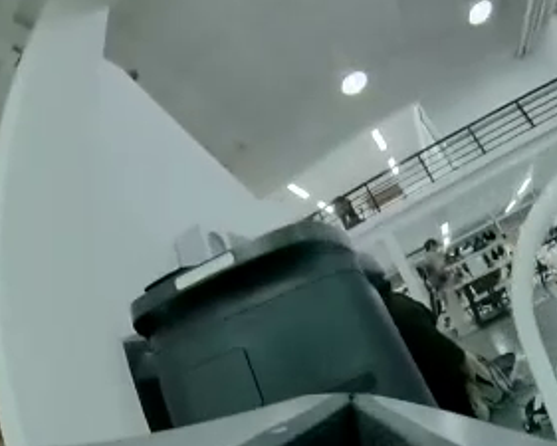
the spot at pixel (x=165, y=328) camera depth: 24.7 in
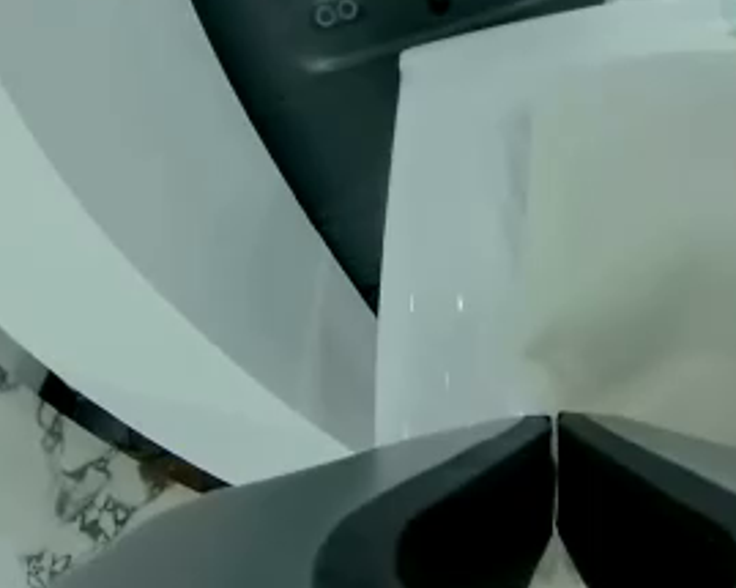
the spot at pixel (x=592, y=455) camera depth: 3.3 in
